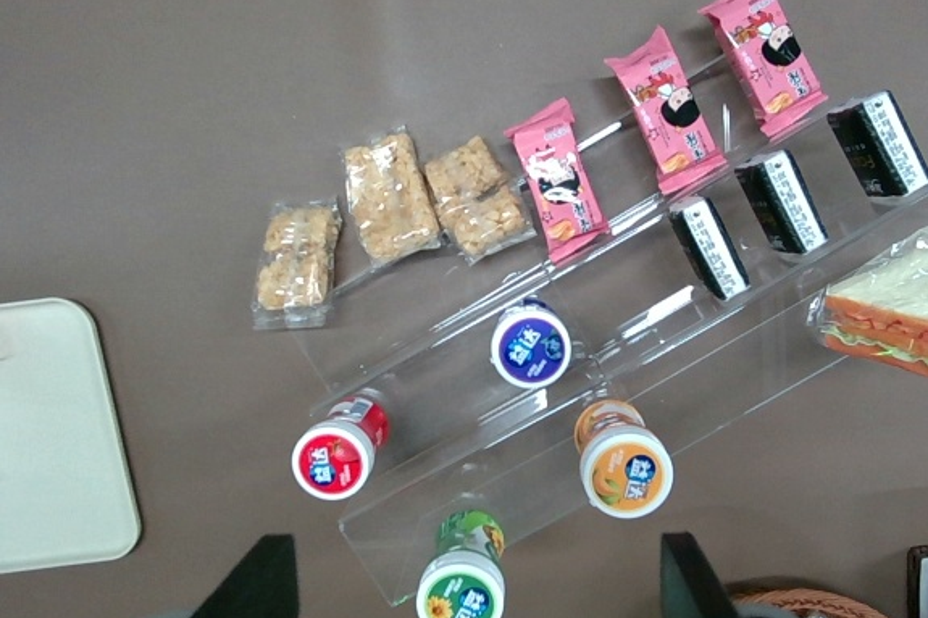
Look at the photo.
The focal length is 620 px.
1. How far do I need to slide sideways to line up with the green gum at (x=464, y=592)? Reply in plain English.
The sideways correction needed to align the end effector with the green gum at (x=464, y=592) is 2.9 cm left.
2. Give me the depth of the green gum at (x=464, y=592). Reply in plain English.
The green gum at (x=464, y=592) lies at roughly 38.7 cm from the camera.
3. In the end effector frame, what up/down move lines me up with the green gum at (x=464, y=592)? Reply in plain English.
The gripper's vertical error to the green gum at (x=464, y=592), expressed in its own frame, is 14.2 cm down.
